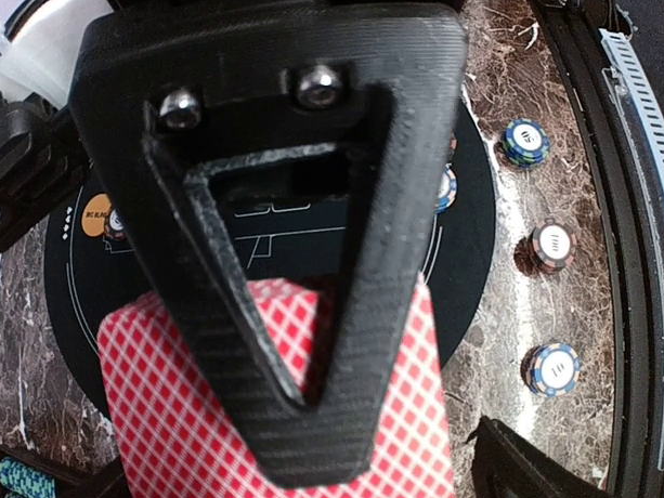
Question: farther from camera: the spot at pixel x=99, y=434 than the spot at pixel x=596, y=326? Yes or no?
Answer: yes

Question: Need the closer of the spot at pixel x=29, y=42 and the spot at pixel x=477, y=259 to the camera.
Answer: the spot at pixel x=29, y=42

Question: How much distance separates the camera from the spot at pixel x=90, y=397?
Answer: 29.6 centimetres

